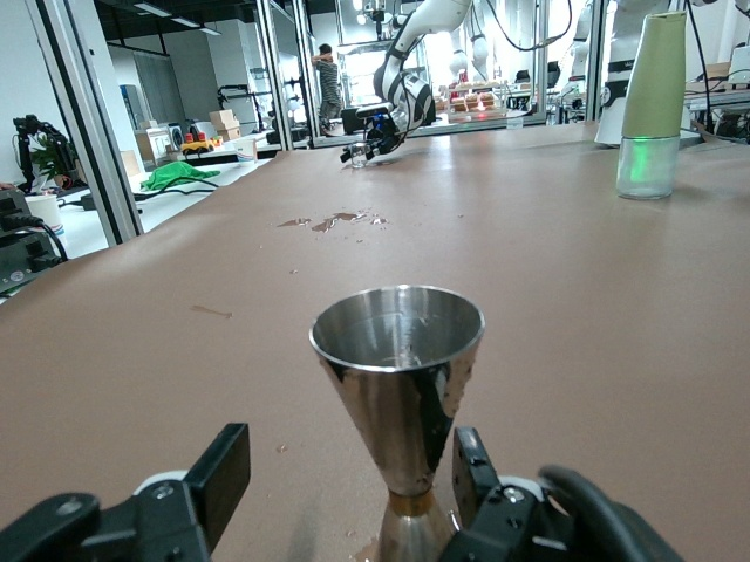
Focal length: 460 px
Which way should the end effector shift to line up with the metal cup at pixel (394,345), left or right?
Right.
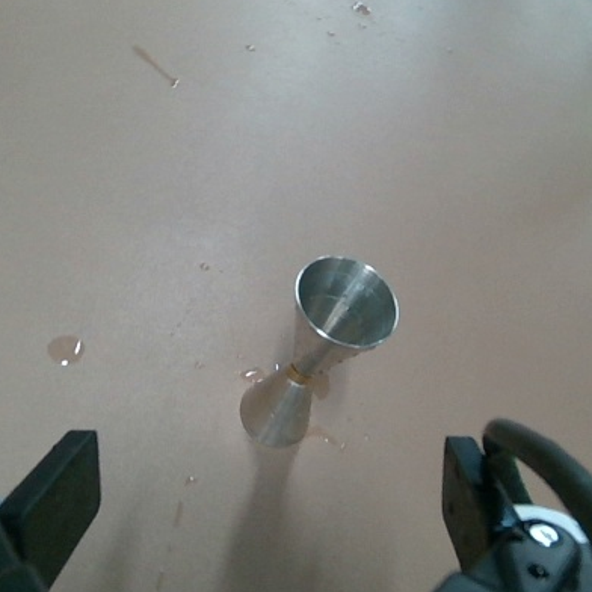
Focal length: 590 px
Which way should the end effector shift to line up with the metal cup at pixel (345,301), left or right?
Right.
